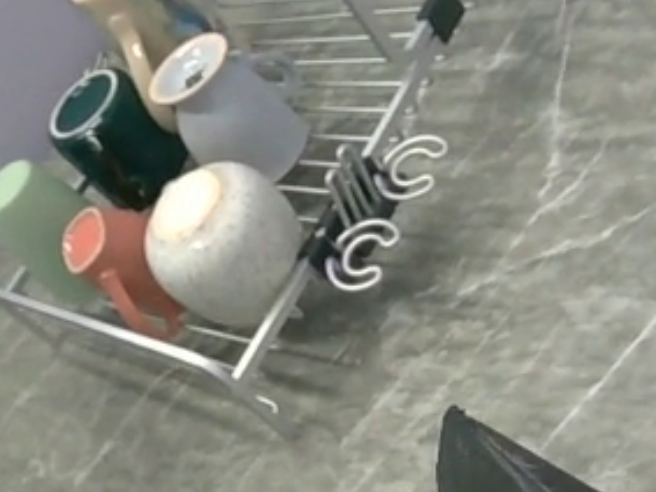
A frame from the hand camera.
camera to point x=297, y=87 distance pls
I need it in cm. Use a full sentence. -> The range from the camera to point x=297, y=87 is 80 cm.
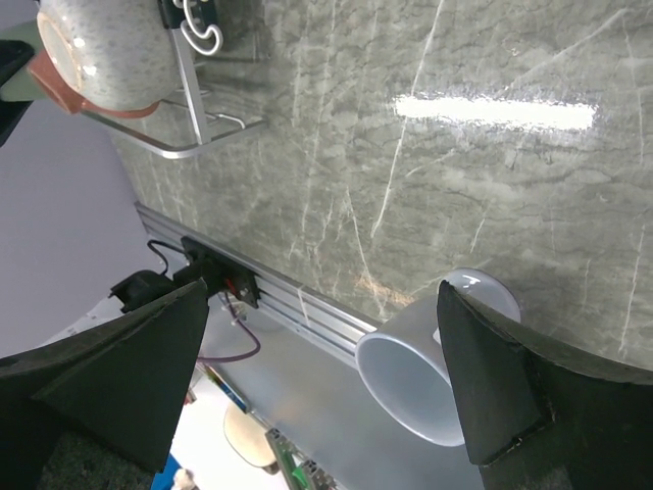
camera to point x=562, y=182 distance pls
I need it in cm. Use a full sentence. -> The range from the camera to point x=562, y=182 is 22 cm.
